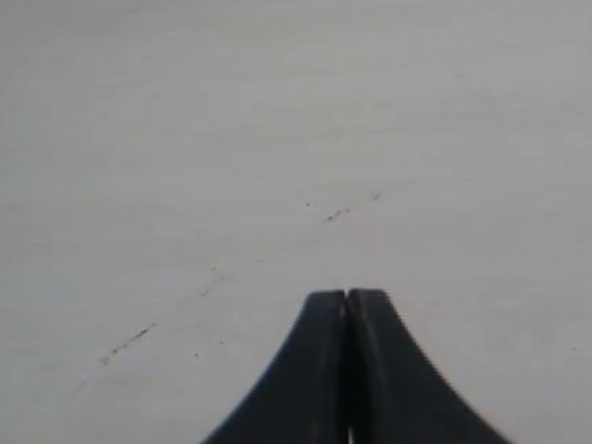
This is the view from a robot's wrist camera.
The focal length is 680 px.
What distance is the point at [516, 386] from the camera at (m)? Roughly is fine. 0.28 meters
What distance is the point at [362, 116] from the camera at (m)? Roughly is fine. 0.42 meters
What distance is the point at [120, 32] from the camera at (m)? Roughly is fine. 0.53 meters
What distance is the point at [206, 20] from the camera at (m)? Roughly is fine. 0.53 meters
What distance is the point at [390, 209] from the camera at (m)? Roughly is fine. 0.36 meters
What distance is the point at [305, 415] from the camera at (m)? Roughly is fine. 0.08 meters
